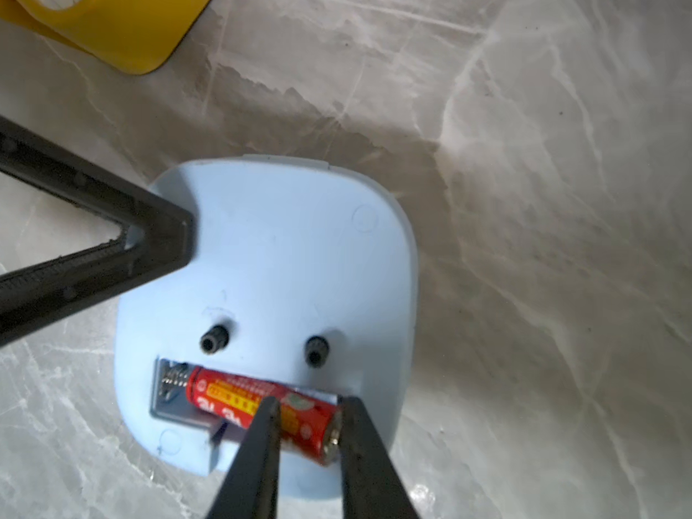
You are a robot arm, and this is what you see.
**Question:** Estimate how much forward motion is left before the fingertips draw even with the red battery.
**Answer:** 0.008 m.

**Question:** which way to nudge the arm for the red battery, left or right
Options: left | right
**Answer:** left

